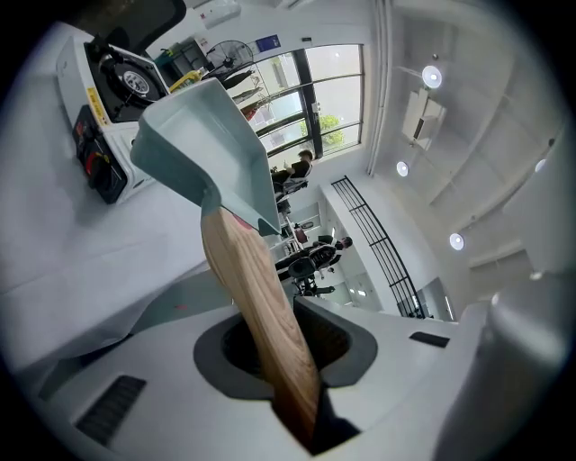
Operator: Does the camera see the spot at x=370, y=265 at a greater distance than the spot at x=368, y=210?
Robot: No.
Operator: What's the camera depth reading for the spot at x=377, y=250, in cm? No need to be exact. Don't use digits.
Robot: Three hundred ninety-five centimetres.
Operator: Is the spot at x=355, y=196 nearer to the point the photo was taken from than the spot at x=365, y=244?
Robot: No.
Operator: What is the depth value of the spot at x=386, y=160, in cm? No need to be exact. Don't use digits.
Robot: Four hundred thirty-two centimetres.
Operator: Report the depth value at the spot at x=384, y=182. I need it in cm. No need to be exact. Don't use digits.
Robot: Four hundred sixty-four centimetres.
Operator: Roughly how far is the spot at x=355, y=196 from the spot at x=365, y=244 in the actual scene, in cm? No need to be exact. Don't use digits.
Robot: One hundred ninety-three centimetres.
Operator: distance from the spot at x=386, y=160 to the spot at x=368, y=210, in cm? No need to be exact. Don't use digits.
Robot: Two hundred twenty-nine centimetres.
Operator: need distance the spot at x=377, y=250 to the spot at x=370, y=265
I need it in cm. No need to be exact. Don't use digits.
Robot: Fifty-nine centimetres.
